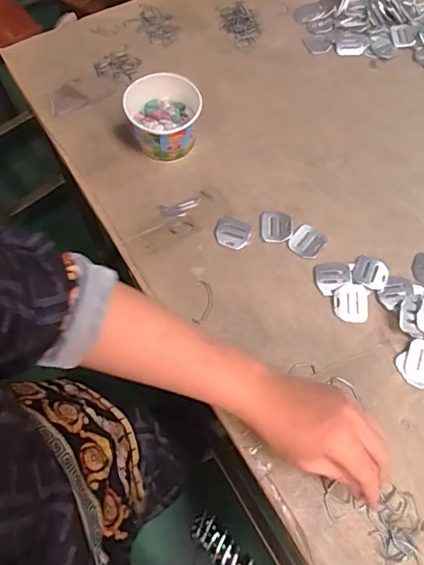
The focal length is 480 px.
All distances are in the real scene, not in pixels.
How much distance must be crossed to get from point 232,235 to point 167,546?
0.899m

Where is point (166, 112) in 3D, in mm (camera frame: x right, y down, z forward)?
(-59, -220, 588)

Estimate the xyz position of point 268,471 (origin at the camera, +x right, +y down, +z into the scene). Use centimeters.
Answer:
(5.3, 17.1, 47.8)

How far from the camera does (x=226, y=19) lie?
2.291 feet

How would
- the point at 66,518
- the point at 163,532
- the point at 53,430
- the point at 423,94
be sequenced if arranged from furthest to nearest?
1. the point at 163,532
2. the point at 423,94
3. the point at 53,430
4. the point at 66,518

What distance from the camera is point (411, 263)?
0.556 m

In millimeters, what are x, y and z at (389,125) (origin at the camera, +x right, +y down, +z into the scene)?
(246, -217, 629)

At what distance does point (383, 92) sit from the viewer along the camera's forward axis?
0.658 meters

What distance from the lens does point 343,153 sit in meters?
0.611

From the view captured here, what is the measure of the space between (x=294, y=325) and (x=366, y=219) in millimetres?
166

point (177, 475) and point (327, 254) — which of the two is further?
point (177, 475)

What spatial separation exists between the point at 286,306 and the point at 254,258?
0.067 metres

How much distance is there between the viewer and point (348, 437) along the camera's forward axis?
384 millimetres

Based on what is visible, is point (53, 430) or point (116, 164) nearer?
point (53, 430)

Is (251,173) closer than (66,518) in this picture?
No

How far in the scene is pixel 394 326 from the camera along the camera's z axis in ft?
1.741

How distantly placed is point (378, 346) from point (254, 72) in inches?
16.44

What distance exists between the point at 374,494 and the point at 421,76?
577 mm

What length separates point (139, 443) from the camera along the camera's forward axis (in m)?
0.636

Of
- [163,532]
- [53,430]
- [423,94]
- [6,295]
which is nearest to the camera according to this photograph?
[6,295]

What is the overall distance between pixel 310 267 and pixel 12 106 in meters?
1.192

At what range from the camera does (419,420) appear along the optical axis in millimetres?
500

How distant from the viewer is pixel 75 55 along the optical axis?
663mm
